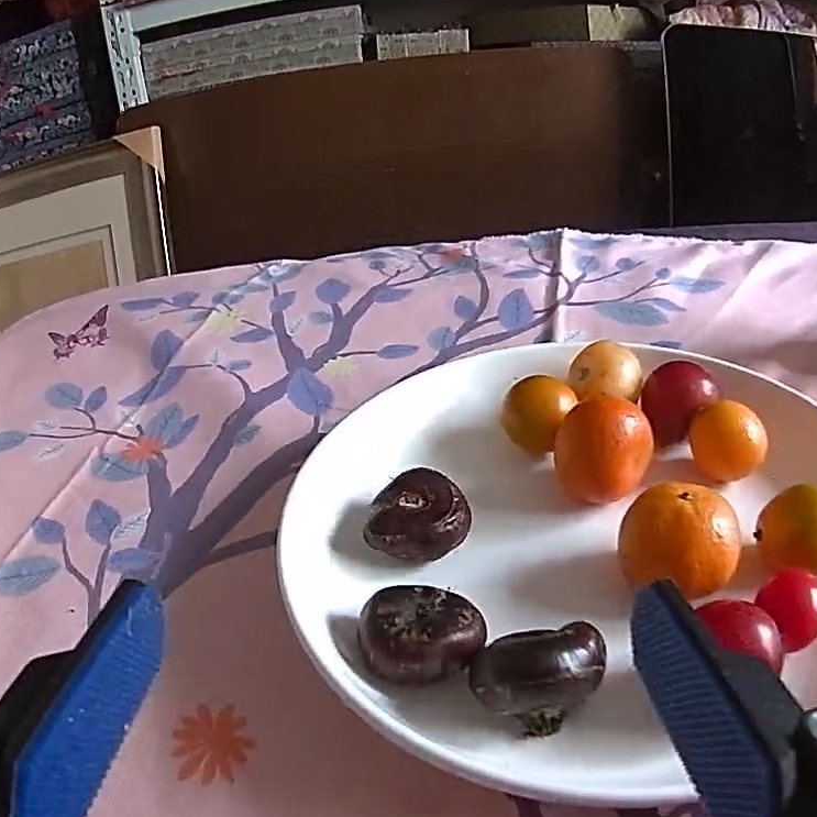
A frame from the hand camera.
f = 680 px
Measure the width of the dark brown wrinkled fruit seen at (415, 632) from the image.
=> 4.1 cm or so.
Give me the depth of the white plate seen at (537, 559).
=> 26.4 cm.
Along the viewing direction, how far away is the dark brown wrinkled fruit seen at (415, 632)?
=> Maybe 20.5 cm.
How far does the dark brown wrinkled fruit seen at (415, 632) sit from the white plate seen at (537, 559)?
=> Straight line: 7.8 cm.
